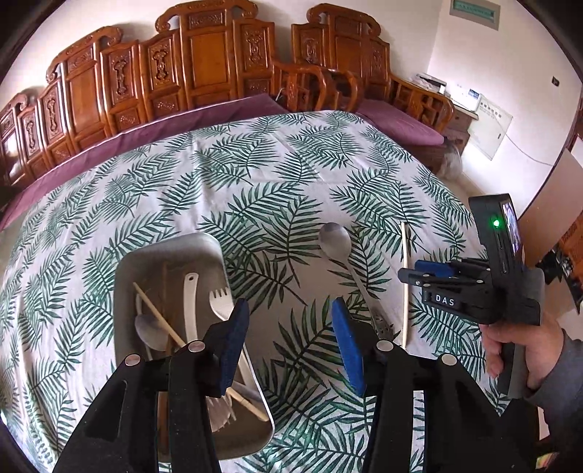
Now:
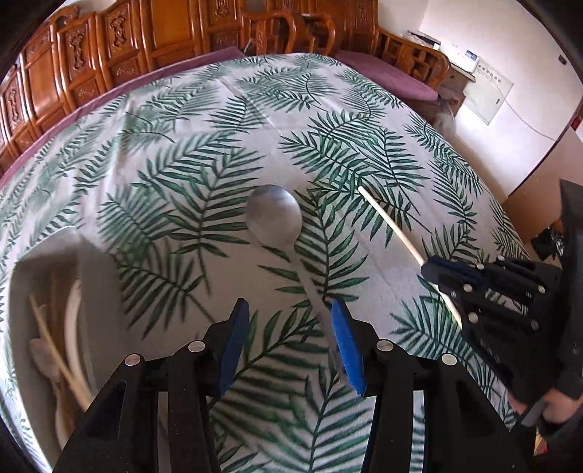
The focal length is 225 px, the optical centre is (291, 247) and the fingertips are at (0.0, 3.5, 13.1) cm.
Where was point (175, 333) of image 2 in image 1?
[276, 310]
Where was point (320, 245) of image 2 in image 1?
[362, 260]
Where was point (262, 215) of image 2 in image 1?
[330, 241]
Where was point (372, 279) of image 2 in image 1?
[394, 280]
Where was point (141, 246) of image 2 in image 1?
[244, 256]
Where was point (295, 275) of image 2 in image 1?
[350, 276]
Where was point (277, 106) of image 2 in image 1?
[323, 164]
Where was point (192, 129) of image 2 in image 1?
[264, 177]
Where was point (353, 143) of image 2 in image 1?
[378, 194]
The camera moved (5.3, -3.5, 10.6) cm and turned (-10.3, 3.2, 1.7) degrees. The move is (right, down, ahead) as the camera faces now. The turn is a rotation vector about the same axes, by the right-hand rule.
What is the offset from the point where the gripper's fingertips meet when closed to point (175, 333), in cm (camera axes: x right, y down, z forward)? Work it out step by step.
In image 1: (276, 310)
Lens distortion: too large to triangulate
Depth by eye ≈ 13.2 cm
Right of the camera ≈ -8.0 cm
Down from the camera ≈ 5.9 cm
Offset = (right, down, depth) - fingertips = (-8.0, 5.9, 13.2) - (0.0, 3.5, 13.1) = (-8.0, 2.4, 0.1) cm
Between the fingers? no
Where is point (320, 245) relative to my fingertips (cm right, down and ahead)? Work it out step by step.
In image 1: (362, 260)
Lens distortion: too large to triangulate
Depth by eye ≈ 17.4 cm
Right of the camera = (x - centre x) × depth / focal length = (320 - 291) × 17.4 / 225 = 2.2 cm
Down from the camera = (y - centre y) × depth / focal length = (245 - 247) × 17.4 / 225 = -0.2 cm
Offset = (right, down, depth) - fingertips = (2.2, -0.2, 17.4) - (0.0, 3.5, 13.1) = (2.2, -3.7, 4.3) cm
Between the fingers? no
